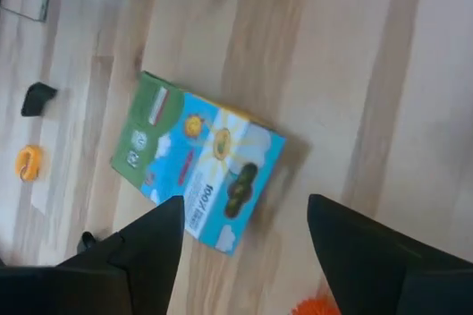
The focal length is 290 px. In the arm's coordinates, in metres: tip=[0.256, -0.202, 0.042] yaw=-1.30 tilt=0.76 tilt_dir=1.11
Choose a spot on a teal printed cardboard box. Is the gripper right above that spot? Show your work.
Teal printed cardboard box: pixel (198, 153)
Spot straight below the gripper: (301, 203)
Offset right in the picture ≈ -0.046 m
Offset up in the picture ≈ 0.027 m
Picture right, in the arm's axes = (cos(yaw), sin(yaw)) = (cos(-1.30), sin(-1.30)) = (0.267, -0.964)
Picture up, in the arm's axes = (-sin(yaw), cos(yaw)) = (0.964, 0.267)
Move = offset right × picture right + offset up × picture up = -0.046 × (0.267, -0.964) + 0.027 × (0.964, 0.267) = (0.014, 0.052) m
Target = tip + move = (0.256, -0.202) + (0.014, 0.052) = (0.270, -0.150) m
Length of the move = √(0.014² + 0.052²) = 0.054 m
Lined up (within 0.02 m)? 0.054 ≥ 0.02, so no
